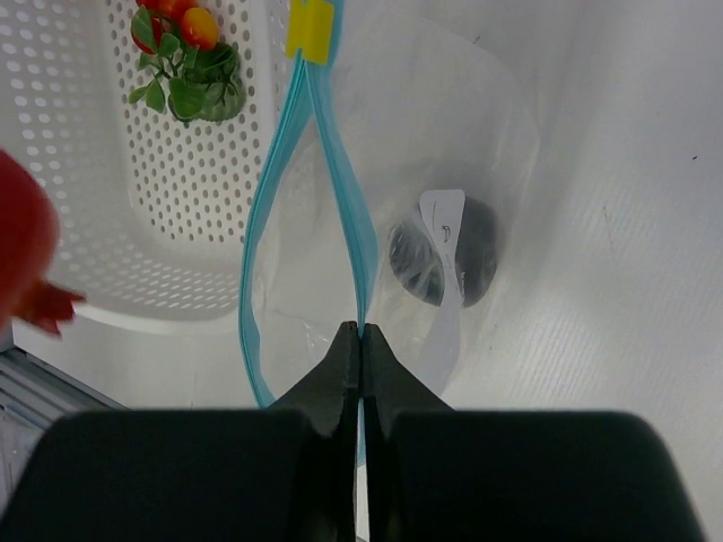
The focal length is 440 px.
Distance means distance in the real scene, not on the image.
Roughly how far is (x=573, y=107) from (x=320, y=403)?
9.01 inches

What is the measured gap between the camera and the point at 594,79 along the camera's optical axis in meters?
0.231

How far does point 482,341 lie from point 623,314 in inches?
3.30

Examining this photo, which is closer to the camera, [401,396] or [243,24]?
[401,396]

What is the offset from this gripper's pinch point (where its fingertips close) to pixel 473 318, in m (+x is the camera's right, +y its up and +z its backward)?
(0.073, -0.009, -0.142)

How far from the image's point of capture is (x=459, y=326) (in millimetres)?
295

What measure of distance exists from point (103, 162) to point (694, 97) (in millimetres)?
413

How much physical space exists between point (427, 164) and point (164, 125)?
0.712 ft

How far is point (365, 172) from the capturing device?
0.292 metres

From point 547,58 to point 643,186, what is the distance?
0.087 metres

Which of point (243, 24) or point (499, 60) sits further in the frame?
point (243, 24)

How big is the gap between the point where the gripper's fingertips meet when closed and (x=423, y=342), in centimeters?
16.3

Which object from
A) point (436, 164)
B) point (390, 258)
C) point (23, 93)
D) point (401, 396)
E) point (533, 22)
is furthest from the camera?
point (23, 93)

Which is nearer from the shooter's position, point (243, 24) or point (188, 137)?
point (243, 24)

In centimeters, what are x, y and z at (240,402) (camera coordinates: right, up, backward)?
(-11.4, -11.5, -39.9)

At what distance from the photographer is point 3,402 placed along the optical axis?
0.580 meters

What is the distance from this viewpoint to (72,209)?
352 mm

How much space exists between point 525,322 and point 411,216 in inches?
3.89

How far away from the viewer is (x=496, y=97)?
0.828 ft

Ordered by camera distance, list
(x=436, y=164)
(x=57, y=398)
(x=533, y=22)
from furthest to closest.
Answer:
(x=57, y=398) → (x=436, y=164) → (x=533, y=22)

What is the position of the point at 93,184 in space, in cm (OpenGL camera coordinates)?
(-22.7, 7.6, -36.4)

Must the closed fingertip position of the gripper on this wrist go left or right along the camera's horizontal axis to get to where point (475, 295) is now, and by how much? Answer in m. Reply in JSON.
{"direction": "right", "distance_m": 0.072}

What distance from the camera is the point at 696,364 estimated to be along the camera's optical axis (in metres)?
0.245

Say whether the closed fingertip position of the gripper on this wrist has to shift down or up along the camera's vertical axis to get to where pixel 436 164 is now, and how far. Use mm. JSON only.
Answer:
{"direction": "up", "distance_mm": 89}

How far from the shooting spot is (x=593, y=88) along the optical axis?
232mm

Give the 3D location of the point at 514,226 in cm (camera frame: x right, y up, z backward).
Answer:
(9.0, 3.0, -26.6)

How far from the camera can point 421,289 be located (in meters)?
0.294
